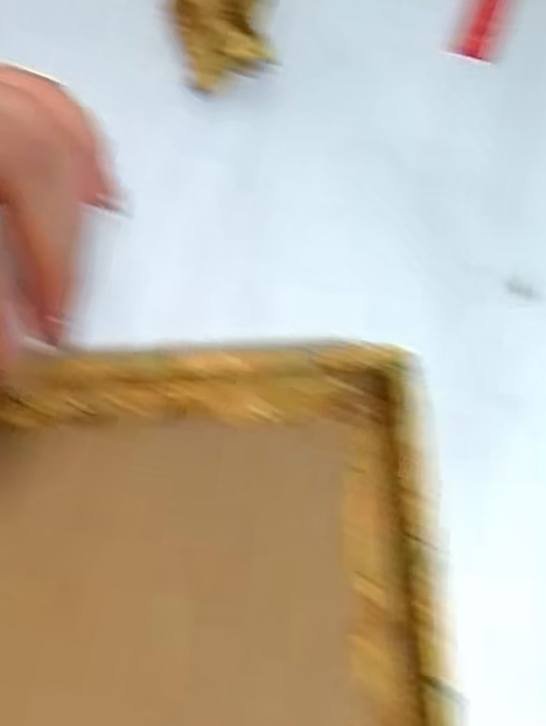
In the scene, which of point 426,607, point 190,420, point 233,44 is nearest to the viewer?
point 426,607

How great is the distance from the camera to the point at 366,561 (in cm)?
28.3

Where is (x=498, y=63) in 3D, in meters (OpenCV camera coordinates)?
(0.097, -0.129, 0.342)

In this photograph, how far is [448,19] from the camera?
347 millimetres

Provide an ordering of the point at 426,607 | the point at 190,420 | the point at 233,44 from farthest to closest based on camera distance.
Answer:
1. the point at 233,44
2. the point at 190,420
3. the point at 426,607

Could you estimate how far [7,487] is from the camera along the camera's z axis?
285 mm

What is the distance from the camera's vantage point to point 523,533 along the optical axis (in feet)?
1.008

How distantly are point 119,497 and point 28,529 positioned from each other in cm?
3.1

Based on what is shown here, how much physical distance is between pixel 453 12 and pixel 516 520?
0.213 metres

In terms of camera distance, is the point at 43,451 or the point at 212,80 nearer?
the point at 43,451

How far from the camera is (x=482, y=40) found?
0.342 meters

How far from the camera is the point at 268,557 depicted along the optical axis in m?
0.287

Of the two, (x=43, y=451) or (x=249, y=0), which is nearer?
(x=43, y=451)

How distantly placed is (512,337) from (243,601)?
0.135 metres

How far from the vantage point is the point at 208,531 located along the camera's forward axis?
28.9 cm

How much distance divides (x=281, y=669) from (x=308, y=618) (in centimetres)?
1.7

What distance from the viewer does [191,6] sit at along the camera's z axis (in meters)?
0.337

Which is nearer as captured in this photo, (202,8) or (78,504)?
(78,504)

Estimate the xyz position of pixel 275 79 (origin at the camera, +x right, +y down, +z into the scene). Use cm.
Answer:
(0.1, -11.8, 33.4)

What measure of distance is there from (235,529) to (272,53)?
187mm

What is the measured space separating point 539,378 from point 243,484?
11.5cm

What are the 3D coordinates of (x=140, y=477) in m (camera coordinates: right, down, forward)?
(-0.044, 0.038, 0.288)

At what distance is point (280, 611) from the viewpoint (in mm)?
285
